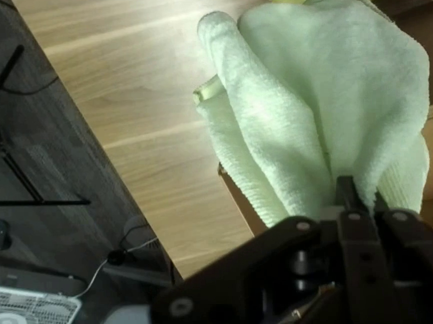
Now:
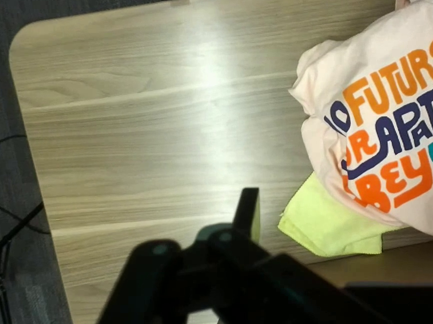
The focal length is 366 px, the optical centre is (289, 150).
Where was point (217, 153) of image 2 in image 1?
out of view
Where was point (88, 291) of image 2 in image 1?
[100, 103]
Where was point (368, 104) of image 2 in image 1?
out of view
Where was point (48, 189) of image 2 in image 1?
[23, 4]
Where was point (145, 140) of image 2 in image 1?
out of view
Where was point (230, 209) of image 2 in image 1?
[218, 1]
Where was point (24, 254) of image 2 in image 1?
[12, 117]
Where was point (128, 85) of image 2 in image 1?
out of view
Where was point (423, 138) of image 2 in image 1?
out of view
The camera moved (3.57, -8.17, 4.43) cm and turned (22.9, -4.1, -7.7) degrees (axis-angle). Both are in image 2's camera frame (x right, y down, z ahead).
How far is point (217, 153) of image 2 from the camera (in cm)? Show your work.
Same point in image 1: out of view, so can't triangulate
Estimated depth ≈ 48.6 cm
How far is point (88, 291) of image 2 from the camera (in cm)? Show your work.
Same point in image 1: (100, 103)
Lens distortion: small
Corrected for the turn = (100, 103) rotated by (-22.9, 4.1, 7.7) degrees = (127, 227)
Disparity in y = 227 - 291 = -64 px
Pixels from centre = 227 - 150 = 77 px
Depth = (focal length × move down - pixels from centre × move ahead) / disparity = (366 × (-8.17) - 77 × 4.43) / (-64) = (-2990.22 - 341.11) / (-64) = -3331.33 / (-64) = 52.1 cm
